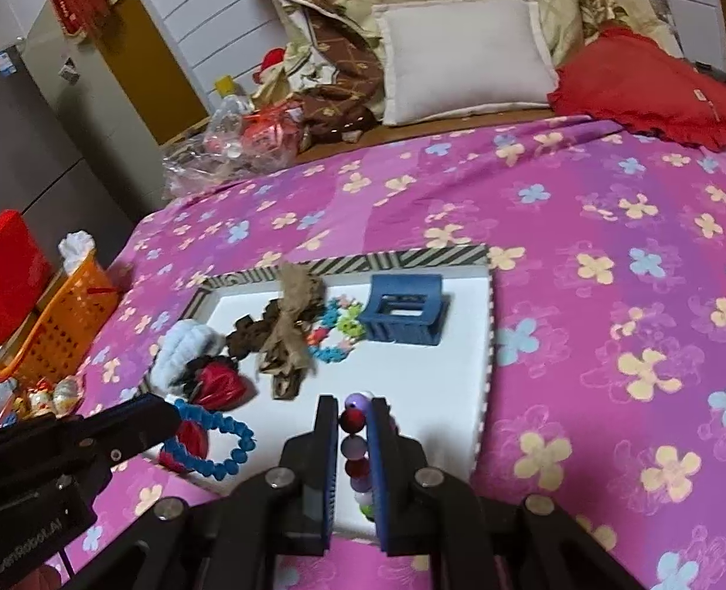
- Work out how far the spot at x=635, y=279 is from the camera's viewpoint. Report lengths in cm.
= 23.5
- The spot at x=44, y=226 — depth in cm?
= 91.2
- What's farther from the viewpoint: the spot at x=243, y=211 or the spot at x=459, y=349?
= spot at x=243, y=211
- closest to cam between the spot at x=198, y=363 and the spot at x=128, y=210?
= spot at x=198, y=363
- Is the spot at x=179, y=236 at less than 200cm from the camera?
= Yes.
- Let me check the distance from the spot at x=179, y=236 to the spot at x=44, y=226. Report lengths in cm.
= 83.0
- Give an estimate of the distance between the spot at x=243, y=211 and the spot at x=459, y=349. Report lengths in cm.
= 50.5
